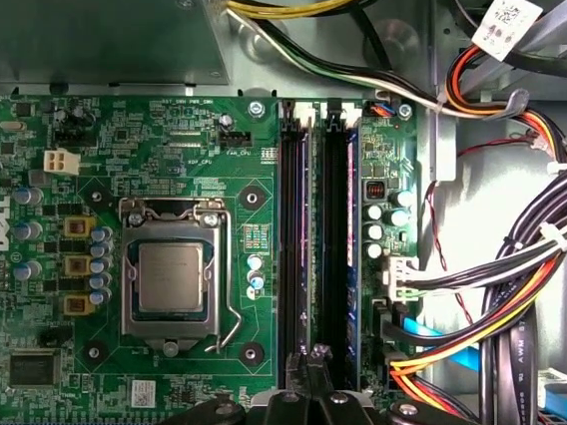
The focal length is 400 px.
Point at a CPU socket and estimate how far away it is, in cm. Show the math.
Location: (177, 249)
Edge pixels: (174, 198), (177, 348)
Apparent span = sqrt((177 - 174)**2 + (348 - 198)**2) = 150 px
Actual span ~ 7.1 cm
Depth = focal length * actual span / apparent span = 400 * 7.1 / 150 = 18.9 cm
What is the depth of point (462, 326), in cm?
19.9
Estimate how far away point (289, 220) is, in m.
0.19
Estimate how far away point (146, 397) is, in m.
0.19
